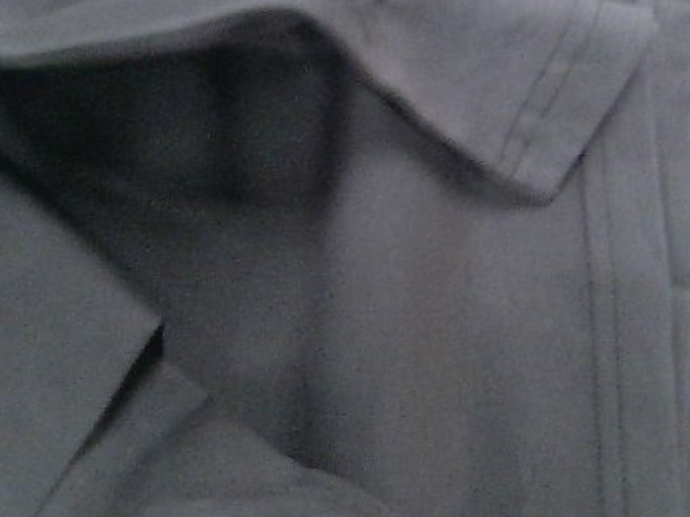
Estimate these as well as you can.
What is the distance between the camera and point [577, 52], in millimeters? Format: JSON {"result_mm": 218}
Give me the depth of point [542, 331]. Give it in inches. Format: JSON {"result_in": 8.3}
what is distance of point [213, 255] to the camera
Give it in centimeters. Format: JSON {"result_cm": 22.1}
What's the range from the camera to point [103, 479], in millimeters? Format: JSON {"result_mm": 189}
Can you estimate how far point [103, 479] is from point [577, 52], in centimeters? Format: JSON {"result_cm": 17.0}
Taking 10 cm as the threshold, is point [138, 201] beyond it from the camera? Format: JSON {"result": true}
